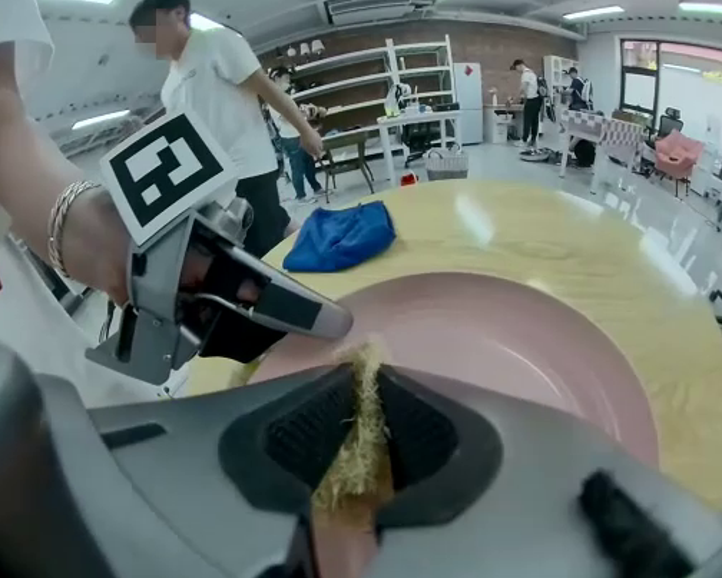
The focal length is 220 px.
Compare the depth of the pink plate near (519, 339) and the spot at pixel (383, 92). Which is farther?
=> the spot at pixel (383, 92)
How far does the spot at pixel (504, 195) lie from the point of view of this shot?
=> ~299 mm
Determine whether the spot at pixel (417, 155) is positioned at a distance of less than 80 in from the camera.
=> no
